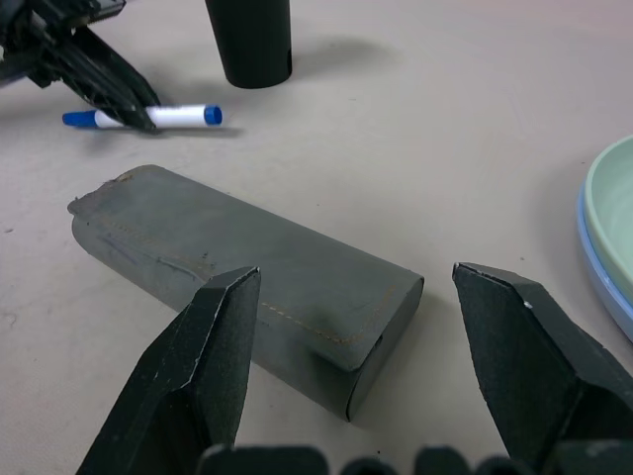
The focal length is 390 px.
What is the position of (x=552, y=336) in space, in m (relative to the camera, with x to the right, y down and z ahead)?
(0.035, 0.014, 0.056)

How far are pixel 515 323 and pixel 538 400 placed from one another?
0.47 inches

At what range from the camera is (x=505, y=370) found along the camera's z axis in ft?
0.219

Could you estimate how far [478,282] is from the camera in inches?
3.04

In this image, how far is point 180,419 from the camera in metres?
0.052

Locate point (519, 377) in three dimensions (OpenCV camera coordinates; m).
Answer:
(0.034, 0.023, 0.063)

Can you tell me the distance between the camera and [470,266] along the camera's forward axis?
0.274ft

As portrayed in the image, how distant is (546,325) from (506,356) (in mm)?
11

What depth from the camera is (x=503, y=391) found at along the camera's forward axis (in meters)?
0.067

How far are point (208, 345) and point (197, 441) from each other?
1.4cm

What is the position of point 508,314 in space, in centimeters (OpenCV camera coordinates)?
(3.4, 1.3, 6.6)

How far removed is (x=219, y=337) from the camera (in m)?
0.060

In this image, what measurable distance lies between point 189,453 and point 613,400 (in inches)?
2.21

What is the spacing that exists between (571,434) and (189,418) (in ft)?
0.172

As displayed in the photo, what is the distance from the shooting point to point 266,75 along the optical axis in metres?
0.234

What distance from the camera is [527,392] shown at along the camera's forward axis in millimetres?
61

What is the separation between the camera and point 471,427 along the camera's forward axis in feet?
0.237

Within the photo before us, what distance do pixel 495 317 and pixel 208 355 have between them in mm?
50
